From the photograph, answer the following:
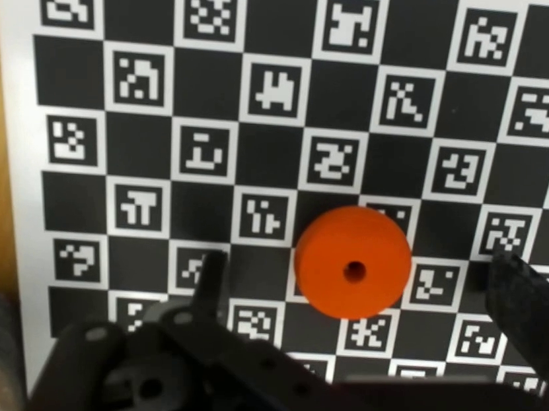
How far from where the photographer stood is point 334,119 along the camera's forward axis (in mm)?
147

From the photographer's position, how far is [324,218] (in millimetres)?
150

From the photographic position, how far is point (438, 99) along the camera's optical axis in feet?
0.478

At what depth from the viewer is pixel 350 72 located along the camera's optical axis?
14.2 centimetres

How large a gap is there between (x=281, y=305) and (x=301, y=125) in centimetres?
6.2

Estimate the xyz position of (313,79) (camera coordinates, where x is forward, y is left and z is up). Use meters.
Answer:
(0.143, -0.011, 0.037)

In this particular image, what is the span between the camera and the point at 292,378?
0.287 feet

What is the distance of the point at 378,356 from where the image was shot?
17.4 centimetres

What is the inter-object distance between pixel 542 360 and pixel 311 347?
0.236 feet

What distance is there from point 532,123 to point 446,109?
0.028 metres

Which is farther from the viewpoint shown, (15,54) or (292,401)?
(15,54)

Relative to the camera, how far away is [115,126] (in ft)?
0.475

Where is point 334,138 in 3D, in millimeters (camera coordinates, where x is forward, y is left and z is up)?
(148, -18, 21)

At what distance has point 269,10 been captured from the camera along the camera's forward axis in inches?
5.35

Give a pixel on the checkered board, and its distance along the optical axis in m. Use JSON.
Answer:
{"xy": [205, 155], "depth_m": 0.149}

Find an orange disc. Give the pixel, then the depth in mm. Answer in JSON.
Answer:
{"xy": [353, 247], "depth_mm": 149}

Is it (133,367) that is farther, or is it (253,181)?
(253,181)

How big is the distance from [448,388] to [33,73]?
134 mm

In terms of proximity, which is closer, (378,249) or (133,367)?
(133,367)
